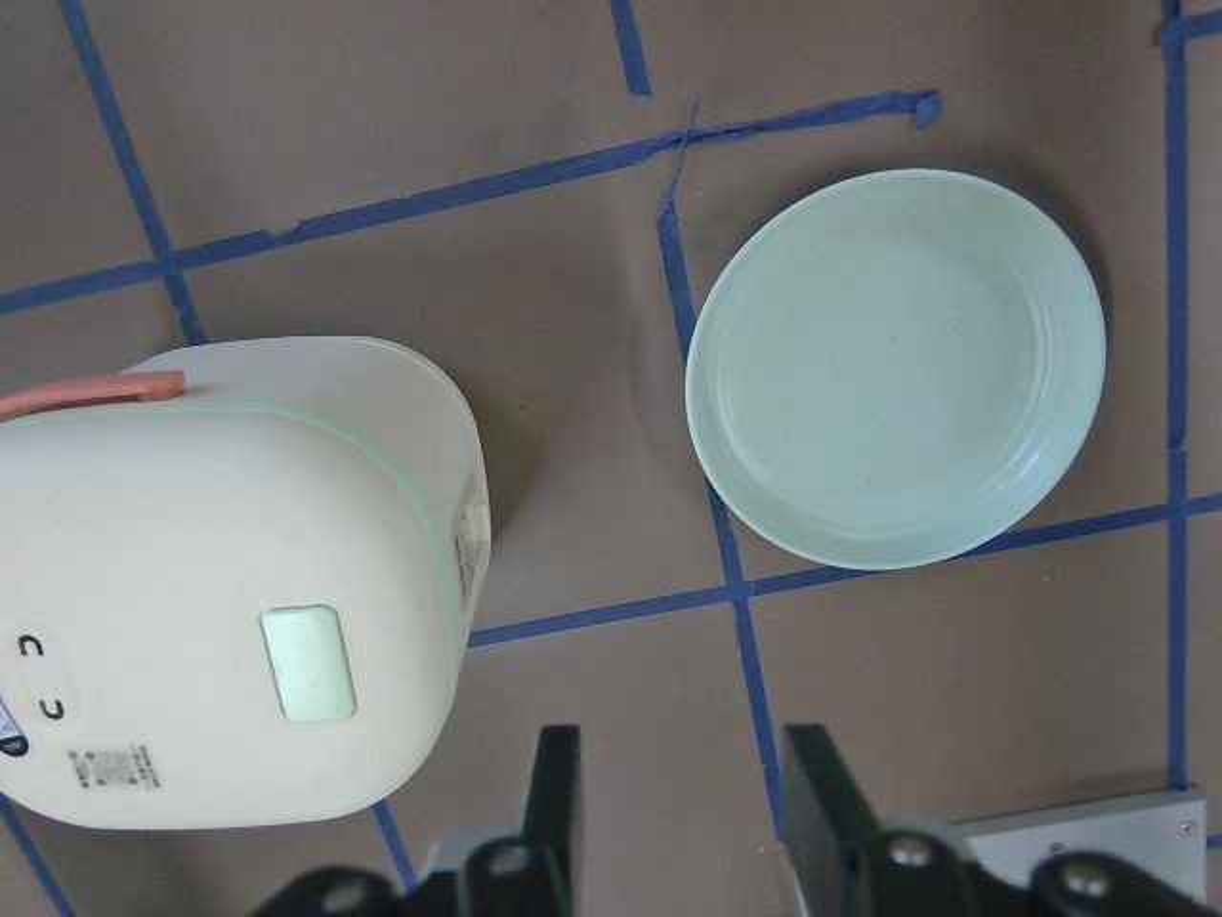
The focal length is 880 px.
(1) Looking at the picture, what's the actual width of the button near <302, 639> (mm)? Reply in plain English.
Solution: The button near <302, 639> has a width of 26 millimetres.
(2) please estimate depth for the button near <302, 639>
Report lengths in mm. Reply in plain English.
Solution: The camera depth at the button near <302, 639> is 292 millimetres.
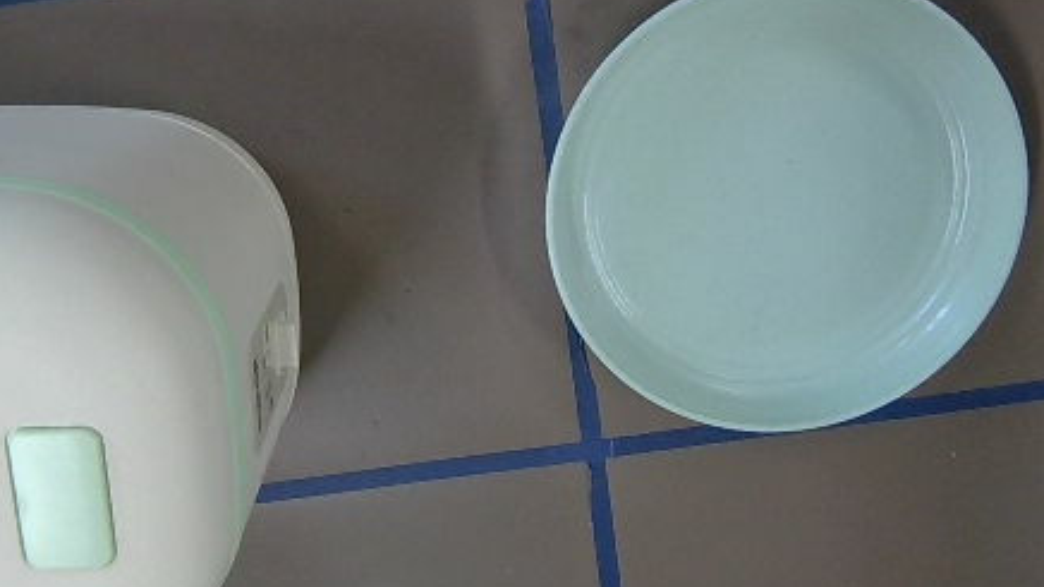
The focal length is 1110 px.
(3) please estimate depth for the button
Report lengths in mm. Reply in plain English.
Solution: The camera depth at the button is 307 millimetres.
